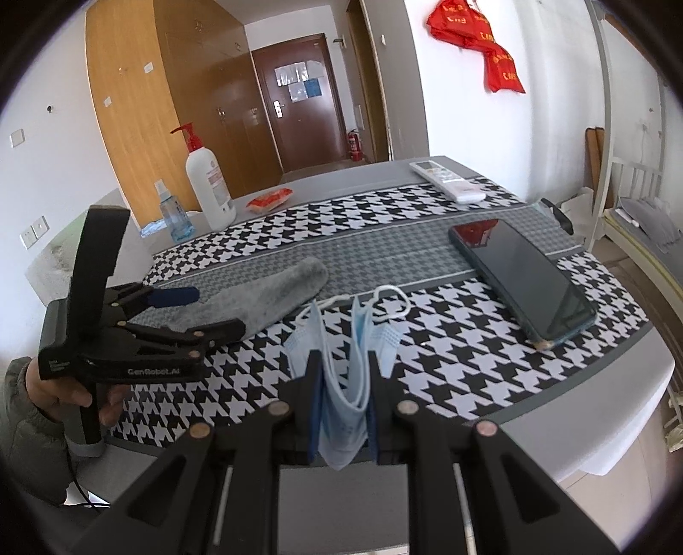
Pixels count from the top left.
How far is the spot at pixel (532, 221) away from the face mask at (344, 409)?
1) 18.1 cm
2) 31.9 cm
2
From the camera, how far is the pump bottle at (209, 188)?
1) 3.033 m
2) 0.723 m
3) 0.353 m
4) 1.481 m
3
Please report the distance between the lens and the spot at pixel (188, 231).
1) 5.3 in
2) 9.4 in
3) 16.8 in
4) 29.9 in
3
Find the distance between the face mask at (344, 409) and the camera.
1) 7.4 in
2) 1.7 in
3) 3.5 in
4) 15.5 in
3
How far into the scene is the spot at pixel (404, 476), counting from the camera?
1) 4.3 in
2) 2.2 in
1
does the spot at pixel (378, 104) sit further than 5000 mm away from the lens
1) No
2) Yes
1
